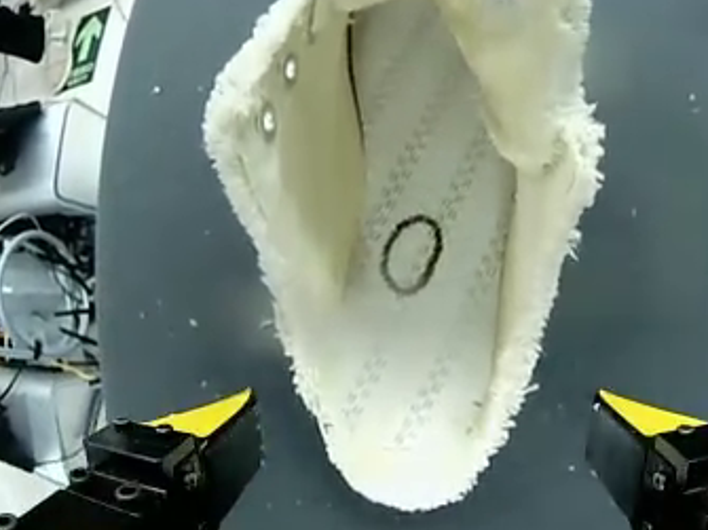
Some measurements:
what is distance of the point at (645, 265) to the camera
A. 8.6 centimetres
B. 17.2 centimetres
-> B
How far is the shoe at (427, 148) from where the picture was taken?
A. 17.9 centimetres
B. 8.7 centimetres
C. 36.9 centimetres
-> A
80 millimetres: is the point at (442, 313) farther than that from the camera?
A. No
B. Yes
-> B
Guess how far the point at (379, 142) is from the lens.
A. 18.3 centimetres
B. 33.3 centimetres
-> A
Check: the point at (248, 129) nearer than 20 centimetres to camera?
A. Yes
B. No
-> A
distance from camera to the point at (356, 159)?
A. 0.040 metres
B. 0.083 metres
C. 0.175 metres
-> C
